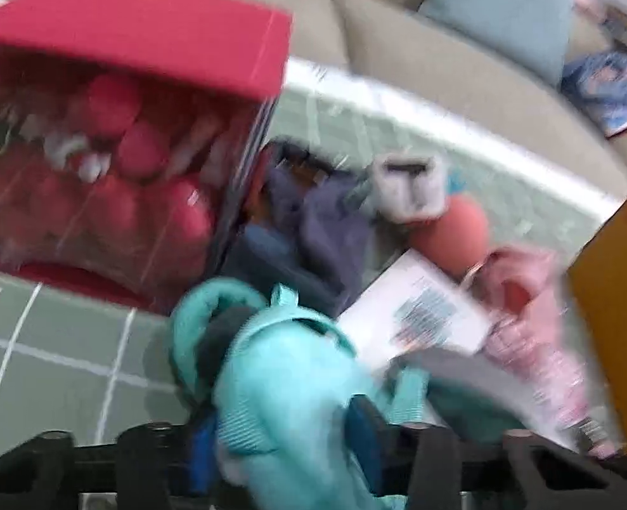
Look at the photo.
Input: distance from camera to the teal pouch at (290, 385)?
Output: About 14.5cm
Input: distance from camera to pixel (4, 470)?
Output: About 7.0cm
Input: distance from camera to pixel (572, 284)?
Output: About 37.3cm
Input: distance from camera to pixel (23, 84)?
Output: About 13.8cm
